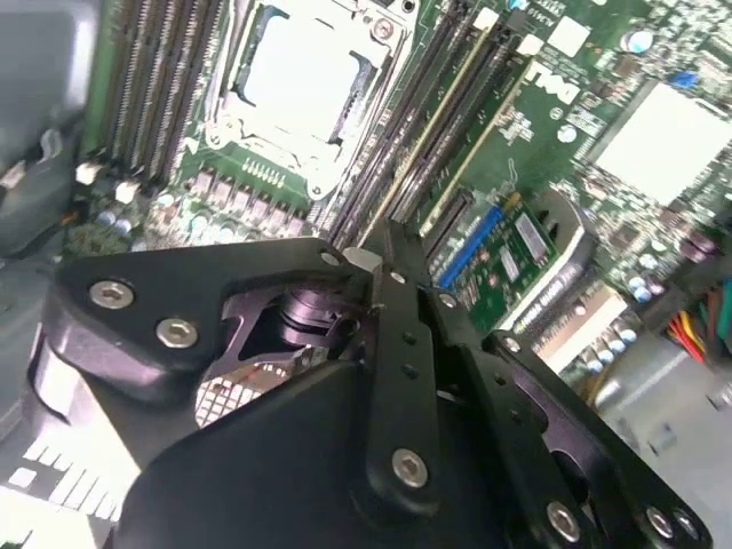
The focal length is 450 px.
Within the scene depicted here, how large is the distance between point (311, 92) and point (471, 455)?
0.571 feet

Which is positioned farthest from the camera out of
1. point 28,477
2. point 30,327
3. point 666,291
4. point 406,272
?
point 666,291

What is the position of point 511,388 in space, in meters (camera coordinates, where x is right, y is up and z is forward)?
(0.031, -0.024, 0.094)

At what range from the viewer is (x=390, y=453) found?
0.064 metres

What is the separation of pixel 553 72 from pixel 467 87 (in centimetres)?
3.8

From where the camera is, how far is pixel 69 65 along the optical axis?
0.203 meters

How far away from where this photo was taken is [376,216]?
0.240 metres

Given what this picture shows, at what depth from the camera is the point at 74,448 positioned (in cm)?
7.2

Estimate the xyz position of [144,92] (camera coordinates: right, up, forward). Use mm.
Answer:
(-104, 86, 213)

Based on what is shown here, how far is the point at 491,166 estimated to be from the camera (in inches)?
8.81

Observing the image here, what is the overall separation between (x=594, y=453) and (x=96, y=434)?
94 millimetres

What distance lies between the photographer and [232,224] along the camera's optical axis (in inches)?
9.80

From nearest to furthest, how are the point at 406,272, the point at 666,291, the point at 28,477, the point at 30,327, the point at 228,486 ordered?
the point at 228,486, the point at 406,272, the point at 28,477, the point at 30,327, the point at 666,291

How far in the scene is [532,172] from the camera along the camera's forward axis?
0.223m

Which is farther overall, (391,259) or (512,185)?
(512,185)

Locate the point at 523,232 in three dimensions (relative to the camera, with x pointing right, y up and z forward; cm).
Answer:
(6.9, 1.7, 19.8)

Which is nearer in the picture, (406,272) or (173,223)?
(406,272)

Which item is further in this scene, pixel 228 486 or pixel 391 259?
pixel 391 259

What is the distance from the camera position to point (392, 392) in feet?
0.249

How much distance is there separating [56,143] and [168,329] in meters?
0.199

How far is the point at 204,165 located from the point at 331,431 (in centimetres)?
19.6

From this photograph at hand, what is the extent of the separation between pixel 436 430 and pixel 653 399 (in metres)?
0.231

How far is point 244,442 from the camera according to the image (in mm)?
64
